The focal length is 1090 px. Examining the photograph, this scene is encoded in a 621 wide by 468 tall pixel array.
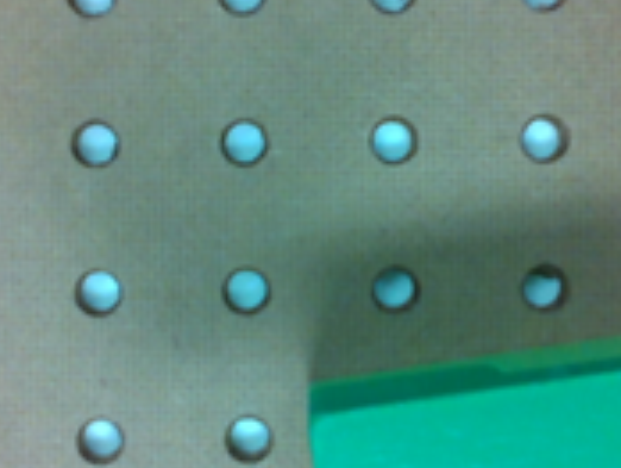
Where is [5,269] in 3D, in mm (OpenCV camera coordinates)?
(-50, 6, 179)

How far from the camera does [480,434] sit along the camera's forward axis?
5.87 inches

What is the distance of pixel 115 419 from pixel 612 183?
89 millimetres

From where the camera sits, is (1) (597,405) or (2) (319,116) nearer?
(1) (597,405)

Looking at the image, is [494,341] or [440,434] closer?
[440,434]

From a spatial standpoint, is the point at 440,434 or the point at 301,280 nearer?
the point at 440,434

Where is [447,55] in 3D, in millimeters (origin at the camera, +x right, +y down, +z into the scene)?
(22, -29, 178)

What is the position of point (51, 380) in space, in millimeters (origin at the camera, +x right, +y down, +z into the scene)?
(-42, 24, 179)

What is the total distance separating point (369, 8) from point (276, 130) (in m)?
0.03

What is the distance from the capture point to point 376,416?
0.15 meters

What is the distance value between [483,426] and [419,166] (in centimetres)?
4.8

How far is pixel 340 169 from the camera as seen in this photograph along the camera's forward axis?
0.18 meters

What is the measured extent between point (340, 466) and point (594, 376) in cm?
3.7

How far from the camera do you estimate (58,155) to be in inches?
7.02

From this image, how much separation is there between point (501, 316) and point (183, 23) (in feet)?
0.23

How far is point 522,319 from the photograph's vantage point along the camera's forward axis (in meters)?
0.18

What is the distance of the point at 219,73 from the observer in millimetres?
178

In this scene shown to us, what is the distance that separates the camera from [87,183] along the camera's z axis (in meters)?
0.18

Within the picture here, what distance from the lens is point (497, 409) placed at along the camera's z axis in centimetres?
14.9

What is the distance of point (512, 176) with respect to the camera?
17.8 centimetres
